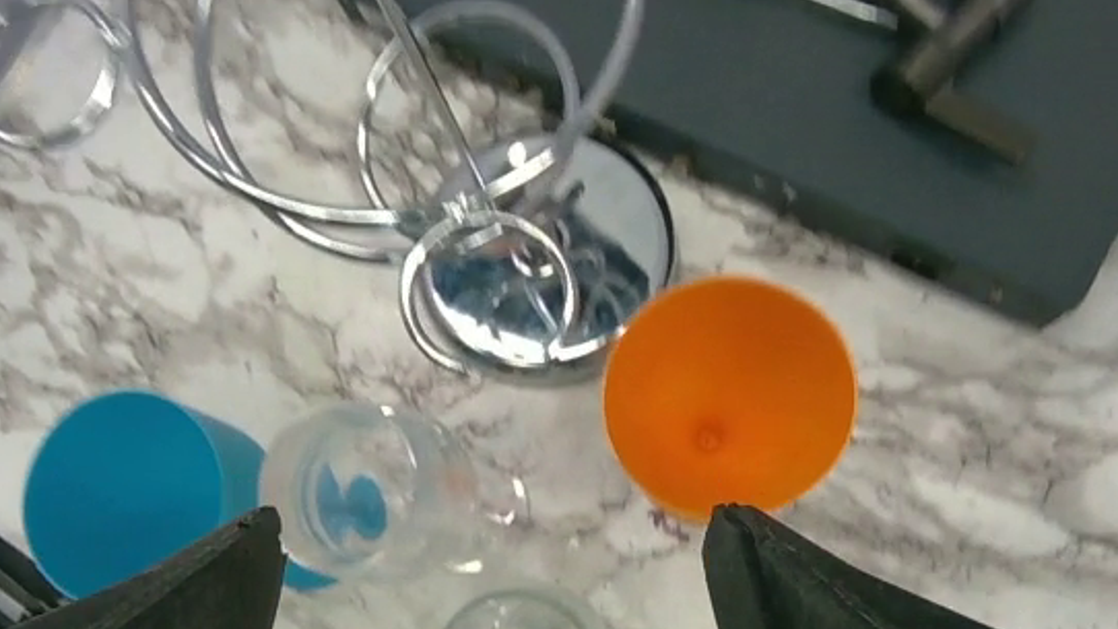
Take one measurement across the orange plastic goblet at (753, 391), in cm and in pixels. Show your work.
Actual size ≈ 8.5 cm
Edge pixels: (602, 418), (856, 373)
Size in the image = sqrt((856 - 602)^2 + (418 - 373)^2) = 258 px
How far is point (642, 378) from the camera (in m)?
0.30
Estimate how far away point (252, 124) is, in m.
0.51
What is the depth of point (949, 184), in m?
0.39
